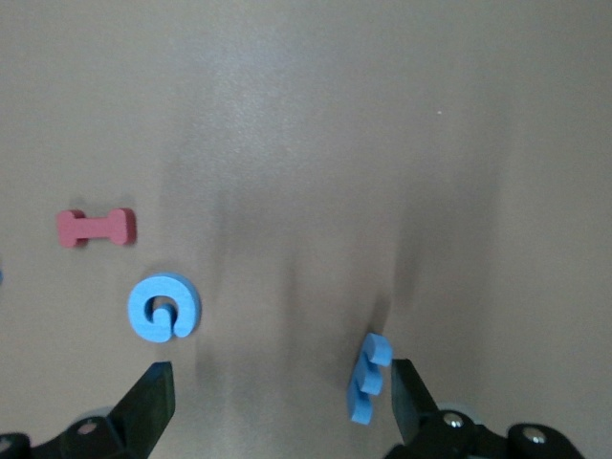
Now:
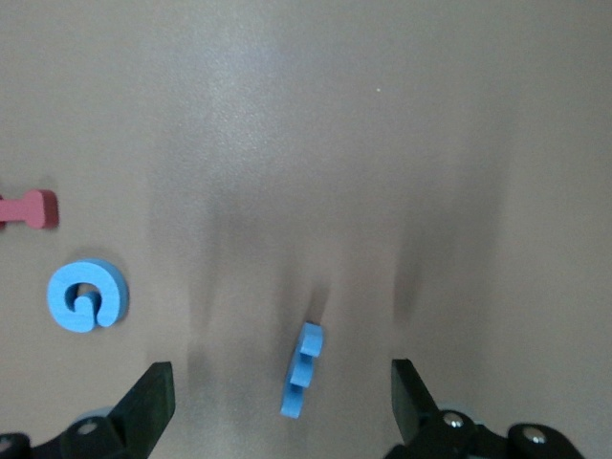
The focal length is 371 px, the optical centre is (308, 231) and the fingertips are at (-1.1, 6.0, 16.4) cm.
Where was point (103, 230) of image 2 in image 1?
[178, 246]
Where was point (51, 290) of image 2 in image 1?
[131, 302]
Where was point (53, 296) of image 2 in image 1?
[133, 309]
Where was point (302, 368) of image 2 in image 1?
[373, 377]
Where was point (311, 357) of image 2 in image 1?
[378, 366]
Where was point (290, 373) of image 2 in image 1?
[356, 381]
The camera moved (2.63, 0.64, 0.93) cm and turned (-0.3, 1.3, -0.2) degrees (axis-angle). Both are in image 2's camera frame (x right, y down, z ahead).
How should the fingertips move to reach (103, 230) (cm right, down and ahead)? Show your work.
Same point in image 1: (178, 246)
Lens distortion: small
With the camera's turn undone = (178, 246) rotated by (0.3, -1.3, 0.2) degrees = (168, 244)
Parallax in x = 168 - 103 = 65 px
Pixels from centre = 168 - 308 = -140 px
Depth = (focal length * move right - pixels from centre * move ahead) / parallax = (371 * 2.63 - (-140) * 0.93) / 65 = (975.73 - (-130.2)) / 65 = 1105.93 / 65 = 17.0 cm
Right of the camera = (x - centre x) * depth / focal length = (103 - 308) * 17.0 / 371 = -9.4 cm
Down from the camera = (y - centre y) * depth / focal length = (230 - 231) * 17.0 / 371 = 0.0 cm
Offset = (right, down, depth) - fingertips = (-9.4, 0.0, 17.0) - (-1.1, 6.0, 16.4) = (-8.3, -6.0, 0.6) cm
If I closed now, would that point be between the fingertips? no
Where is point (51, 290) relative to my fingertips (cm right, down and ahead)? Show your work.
Same point in image 1: (131, 302)
Lens distortion: small
With the camera's turn undone = (131, 302) rotated by (0.3, -1.3, 0.2) degrees = (120, 300)
Parallax in x = 120 - 51 = 69 px
Pixels from centre = 120 - 308 = -188 px
Depth = (focal length * move right - pixels from centre * move ahead) / parallax = (371 * 2.63 - (-188) * 0.93) / 69 = (975.73 - (-174.84)) / 69 = 1150.57 / 69 = 16.7 cm
Right of the camera = (x - centre x) * depth / focal length = (51 - 308) * 16.7 / 371 = -11.6 cm
Down from the camera = (y - centre y) * depth / focal length = (290 - 231) * 16.7 / 371 = 2.7 cm
Offset = (right, down, depth) - fingertips = (-11.6, 2.7, 16.7) - (-1.1, 6.0, 16.4) = (-10.5, -3.3, 0.3) cm
If I closed now, would that point be between the fingertips? no
